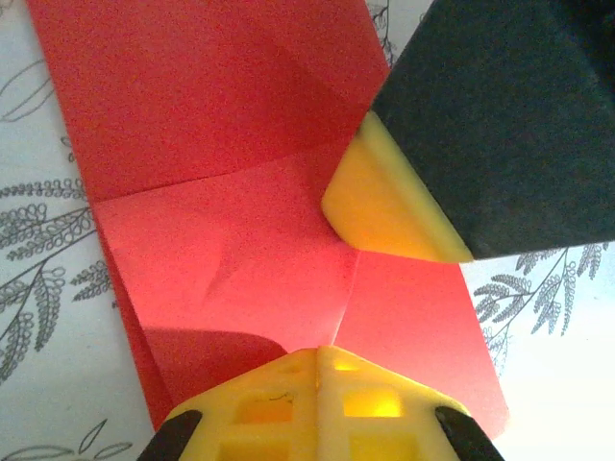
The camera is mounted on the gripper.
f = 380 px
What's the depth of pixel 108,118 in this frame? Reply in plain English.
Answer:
The picture puts pixel 108,118 at a depth of 0.091 m.
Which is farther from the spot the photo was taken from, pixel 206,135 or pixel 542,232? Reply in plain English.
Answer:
Of pixel 206,135 and pixel 542,232, the one farther from the camera is pixel 206,135.
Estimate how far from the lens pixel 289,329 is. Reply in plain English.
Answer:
Pixel 289,329 lies at roughly 0.096 m from the camera.
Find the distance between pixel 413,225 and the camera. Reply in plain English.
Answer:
The range from the camera to pixel 413,225 is 0.077 m.
